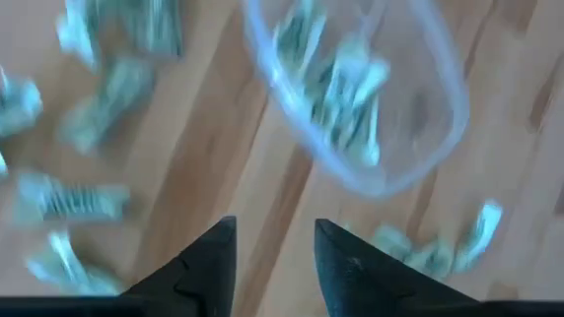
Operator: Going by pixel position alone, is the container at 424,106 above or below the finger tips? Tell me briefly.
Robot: The container at 424,106 appears above the finger tips in the camera image.
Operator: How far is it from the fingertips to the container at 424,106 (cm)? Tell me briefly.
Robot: About 18.8 cm straight-line.
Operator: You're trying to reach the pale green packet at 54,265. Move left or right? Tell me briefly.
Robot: Left, as far as I can tell.
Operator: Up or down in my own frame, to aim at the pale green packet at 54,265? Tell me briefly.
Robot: In the picture, down.
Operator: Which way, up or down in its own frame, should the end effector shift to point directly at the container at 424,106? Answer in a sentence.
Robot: Move the gripper up.
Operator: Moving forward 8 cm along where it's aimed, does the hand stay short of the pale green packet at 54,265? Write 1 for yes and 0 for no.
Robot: 0
